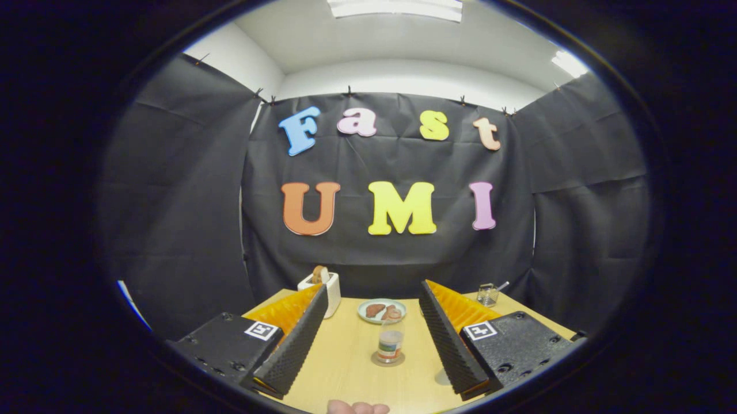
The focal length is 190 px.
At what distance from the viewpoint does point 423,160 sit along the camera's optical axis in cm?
101.6

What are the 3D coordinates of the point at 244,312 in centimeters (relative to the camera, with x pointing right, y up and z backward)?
(-77.4, -67.3, -77.2)

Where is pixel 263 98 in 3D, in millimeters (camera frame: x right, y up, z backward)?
(-855, 1025, -984)

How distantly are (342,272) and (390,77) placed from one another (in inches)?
66.09

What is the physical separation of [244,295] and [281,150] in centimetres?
103.7

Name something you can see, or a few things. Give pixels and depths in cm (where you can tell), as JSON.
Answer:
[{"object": "wooden table", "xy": [345, 368]}, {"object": "small wire basket", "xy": [488, 294]}, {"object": "white toaster", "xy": [329, 292]}, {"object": "plate", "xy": [379, 316], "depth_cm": 60.5}, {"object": "small clear bottle", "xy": [390, 344]}]

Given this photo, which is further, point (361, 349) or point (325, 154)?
point (325, 154)

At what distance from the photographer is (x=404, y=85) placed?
112.9 centimetres

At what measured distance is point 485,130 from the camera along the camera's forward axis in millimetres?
1033

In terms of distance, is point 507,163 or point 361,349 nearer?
point 361,349

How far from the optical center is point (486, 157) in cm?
103.2

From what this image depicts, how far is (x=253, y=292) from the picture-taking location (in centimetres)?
89.3

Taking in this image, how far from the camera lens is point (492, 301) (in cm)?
65.6

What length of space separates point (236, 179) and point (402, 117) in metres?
1.090

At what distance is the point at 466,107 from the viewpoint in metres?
1.066

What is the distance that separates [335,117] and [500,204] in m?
1.228

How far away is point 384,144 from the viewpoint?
1.011 meters
